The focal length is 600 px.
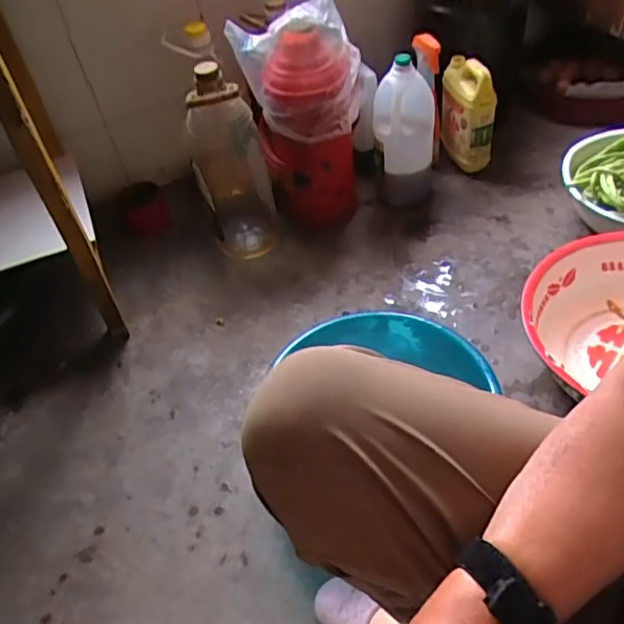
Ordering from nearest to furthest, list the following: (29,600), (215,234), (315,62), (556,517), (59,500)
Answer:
(556,517)
(29,600)
(59,500)
(315,62)
(215,234)

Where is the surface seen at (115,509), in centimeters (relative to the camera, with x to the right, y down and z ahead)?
(-27.1, 27.2, 83.3)

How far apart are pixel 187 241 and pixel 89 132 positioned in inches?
11.92

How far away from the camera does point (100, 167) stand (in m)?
1.285

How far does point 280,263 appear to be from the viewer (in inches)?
45.65

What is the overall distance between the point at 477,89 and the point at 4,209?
0.889 metres

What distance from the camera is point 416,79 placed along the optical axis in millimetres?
1170

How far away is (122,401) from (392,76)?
0.784 meters

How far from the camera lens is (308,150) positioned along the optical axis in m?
1.124

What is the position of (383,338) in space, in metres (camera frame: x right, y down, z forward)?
(0.112, 0.041, 0.941)

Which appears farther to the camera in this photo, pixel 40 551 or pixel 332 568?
pixel 40 551

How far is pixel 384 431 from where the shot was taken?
373 millimetres

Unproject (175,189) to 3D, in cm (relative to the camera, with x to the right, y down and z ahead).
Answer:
(-28.0, -25.2, 124.5)

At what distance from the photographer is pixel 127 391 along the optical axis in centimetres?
97.2

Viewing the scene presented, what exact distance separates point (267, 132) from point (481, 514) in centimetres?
92.5

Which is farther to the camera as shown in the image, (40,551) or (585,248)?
(585,248)

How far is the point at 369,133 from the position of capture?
4.219ft

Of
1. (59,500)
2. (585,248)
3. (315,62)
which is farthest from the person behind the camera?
(315,62)

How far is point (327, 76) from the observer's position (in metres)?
1.079

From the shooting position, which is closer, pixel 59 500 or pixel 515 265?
pixel 59 500

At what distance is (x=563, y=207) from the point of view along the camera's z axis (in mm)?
1173

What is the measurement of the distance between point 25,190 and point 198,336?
0.343 meters

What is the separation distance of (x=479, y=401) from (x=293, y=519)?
148 millimetres
